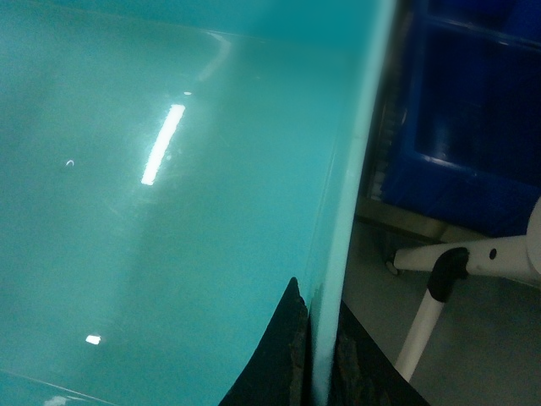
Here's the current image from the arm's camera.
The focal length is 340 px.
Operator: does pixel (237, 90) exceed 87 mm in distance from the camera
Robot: yes
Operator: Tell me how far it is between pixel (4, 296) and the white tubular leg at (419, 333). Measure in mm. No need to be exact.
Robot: 667 mm
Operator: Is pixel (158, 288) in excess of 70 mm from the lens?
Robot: yes
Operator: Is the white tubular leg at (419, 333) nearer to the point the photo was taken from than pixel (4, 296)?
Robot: no
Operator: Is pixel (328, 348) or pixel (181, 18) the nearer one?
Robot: pixel (328, 348)
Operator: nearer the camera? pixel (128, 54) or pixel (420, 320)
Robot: pixel (128, 54)
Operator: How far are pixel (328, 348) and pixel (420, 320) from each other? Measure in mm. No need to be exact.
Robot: 662 mm
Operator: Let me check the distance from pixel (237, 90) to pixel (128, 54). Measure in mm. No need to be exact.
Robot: 76 mm
